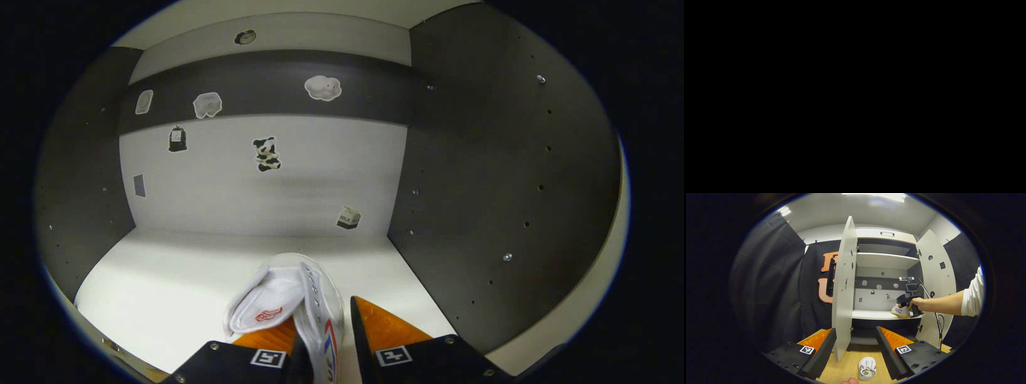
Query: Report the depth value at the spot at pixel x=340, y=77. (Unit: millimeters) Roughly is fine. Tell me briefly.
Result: About 235 millimetres from the camera.
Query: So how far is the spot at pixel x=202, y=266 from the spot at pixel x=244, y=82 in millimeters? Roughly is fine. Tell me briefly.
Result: Looks like 292 millimetres.
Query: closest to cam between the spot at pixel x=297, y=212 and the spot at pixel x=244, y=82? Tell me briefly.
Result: That would be the spot at pixel x=244, y=82.
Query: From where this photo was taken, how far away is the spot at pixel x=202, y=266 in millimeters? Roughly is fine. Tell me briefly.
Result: The depth is 204 millimetres.
